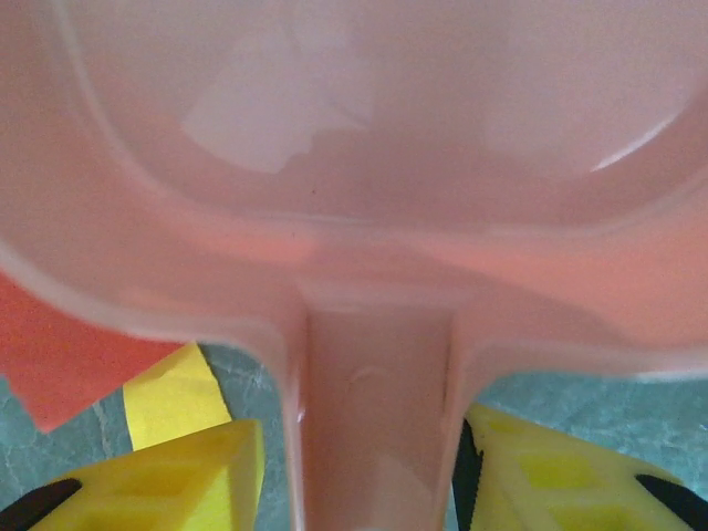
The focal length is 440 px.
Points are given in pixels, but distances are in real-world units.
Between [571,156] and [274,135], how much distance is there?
0.054 metres

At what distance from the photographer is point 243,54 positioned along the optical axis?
78mm

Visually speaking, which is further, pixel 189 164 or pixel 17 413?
pixel 17 413

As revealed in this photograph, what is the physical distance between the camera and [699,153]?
0.239 ft

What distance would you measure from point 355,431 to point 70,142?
2.77 inches

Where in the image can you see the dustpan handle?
[376, 387]

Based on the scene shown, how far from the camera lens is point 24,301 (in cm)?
10.7

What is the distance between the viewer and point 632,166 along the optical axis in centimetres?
7.5

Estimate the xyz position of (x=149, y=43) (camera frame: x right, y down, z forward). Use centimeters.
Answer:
(-3.6, -4.0, 7.7)

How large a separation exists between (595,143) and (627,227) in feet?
0.054

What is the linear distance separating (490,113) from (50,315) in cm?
11.2

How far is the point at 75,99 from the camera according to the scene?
7.7cm

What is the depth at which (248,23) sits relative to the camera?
75 millimetres

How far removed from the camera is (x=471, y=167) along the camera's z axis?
0.080 m

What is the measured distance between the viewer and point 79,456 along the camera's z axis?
135 millimetres

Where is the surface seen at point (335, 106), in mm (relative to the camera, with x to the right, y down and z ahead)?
(-2, -29, 79)
